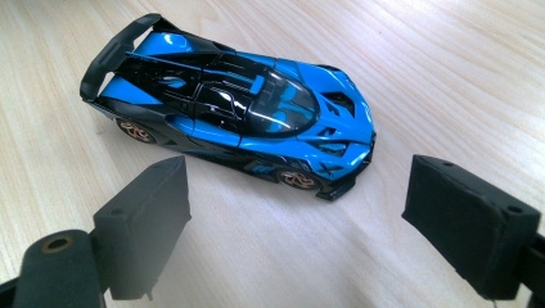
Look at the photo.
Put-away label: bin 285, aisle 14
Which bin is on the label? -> Bin 285
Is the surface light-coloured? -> Yes, the surface is a pale wood-grain colour.
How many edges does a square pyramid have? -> A square pyramid has eight edges.
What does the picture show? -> A blue and black toy sports car sits on a pale wood-grain surface, with dark gripper fingers at the lower left and right.
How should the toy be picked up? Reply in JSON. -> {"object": "toy car", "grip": "gently across the sides of the body", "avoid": "rear wing"}
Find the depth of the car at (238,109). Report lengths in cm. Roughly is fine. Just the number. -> 13
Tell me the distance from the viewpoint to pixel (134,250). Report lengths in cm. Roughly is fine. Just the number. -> 6
